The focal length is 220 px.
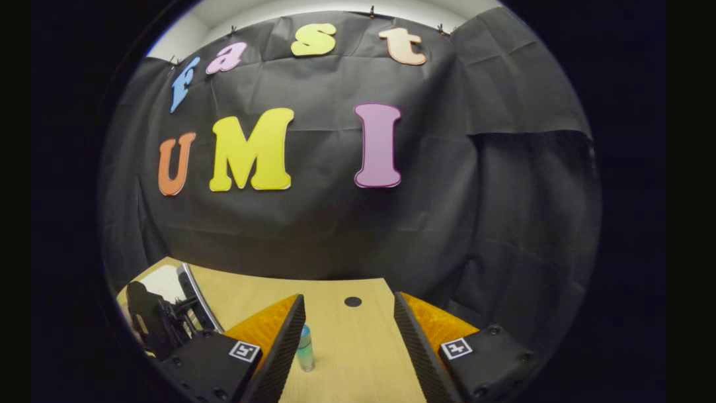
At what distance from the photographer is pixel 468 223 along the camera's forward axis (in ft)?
2.63

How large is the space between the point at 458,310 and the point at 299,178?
0.98 m

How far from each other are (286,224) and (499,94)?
1.07 metres

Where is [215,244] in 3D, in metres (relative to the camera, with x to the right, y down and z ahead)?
(-0.563, 0.189, 0.671)

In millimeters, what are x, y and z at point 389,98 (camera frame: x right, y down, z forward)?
(124, -444, 702)

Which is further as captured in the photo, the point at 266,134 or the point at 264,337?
the point at 266,134

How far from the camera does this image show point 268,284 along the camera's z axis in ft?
2.11

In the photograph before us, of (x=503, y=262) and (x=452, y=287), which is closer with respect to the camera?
(x=503, y=262)

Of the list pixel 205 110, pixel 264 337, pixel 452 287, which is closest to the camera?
pixel 264 337

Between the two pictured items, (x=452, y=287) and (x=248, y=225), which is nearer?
(x=248, y=225)

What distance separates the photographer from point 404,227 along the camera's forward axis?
743 millimetres

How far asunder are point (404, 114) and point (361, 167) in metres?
0.30

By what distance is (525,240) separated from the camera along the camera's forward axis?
593 millimetres

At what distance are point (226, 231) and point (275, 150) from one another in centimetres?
39.2

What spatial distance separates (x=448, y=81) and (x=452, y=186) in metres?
0.60

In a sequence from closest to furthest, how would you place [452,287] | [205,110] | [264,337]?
[264,337]
[205,110]
[452,287]

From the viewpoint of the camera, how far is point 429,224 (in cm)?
76.2

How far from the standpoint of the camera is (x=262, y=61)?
655 mm

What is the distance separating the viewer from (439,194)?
30.26 inches

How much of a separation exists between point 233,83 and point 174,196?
620 mm

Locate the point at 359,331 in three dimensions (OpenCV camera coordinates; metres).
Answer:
(0.007, 0.374, 0.434)

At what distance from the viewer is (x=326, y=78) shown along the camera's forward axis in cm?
67.6

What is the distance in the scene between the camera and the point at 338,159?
2.180 feet
